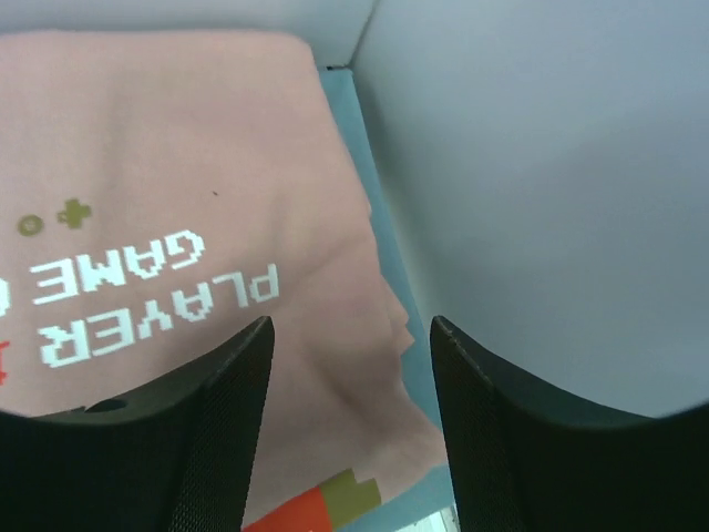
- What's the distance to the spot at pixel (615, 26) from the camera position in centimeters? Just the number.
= 11.6
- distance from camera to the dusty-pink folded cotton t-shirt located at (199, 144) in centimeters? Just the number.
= 16.8
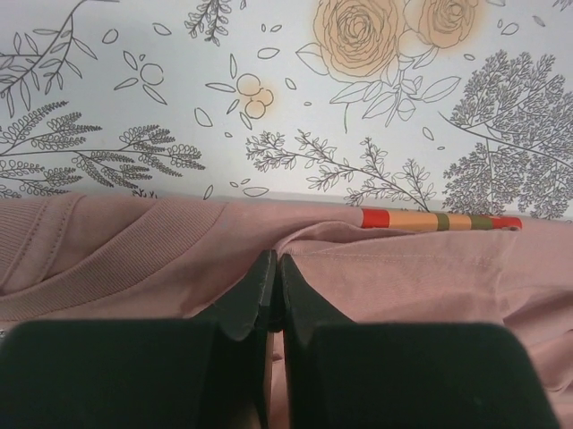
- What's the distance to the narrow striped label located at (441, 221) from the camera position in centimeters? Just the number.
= 18.2
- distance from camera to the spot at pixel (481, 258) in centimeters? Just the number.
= 19.2
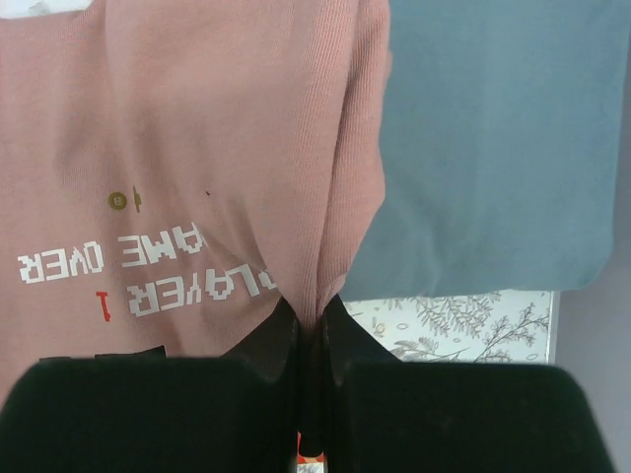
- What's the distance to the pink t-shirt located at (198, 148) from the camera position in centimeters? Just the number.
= 16.4
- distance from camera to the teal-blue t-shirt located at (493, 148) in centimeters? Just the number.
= 23.0
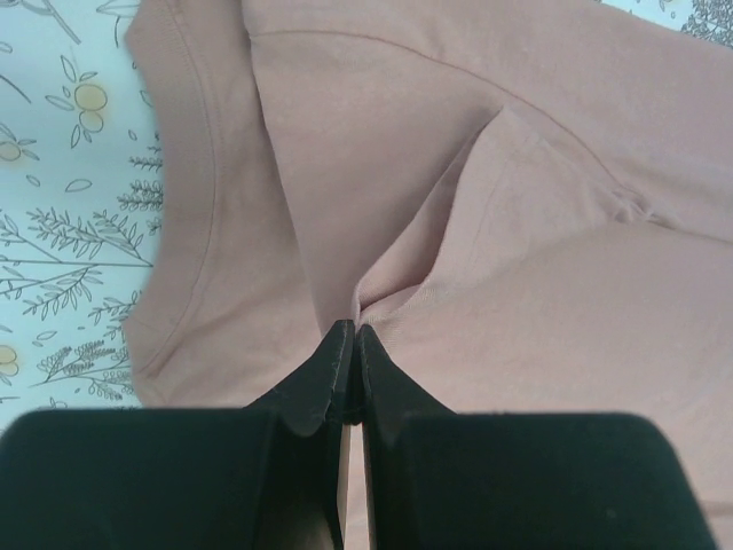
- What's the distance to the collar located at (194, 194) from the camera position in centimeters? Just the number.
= 21.1
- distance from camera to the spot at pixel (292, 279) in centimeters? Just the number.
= 23.4
